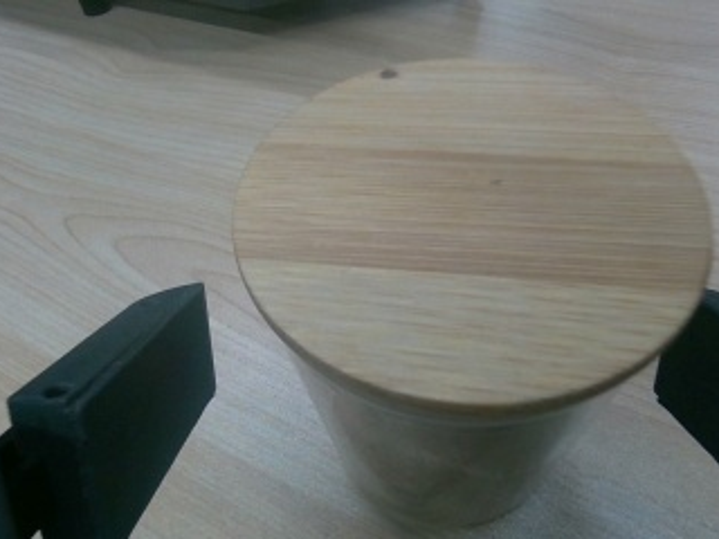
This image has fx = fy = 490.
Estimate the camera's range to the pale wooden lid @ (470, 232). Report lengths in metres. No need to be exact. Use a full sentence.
Looking through the camera, the pale wooden lid @ (470, 232) is about 0.06 metres away.
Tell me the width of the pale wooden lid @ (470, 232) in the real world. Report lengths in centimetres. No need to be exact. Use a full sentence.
The pale wooden lid @ (470, 232) measures 6 centimetres across.
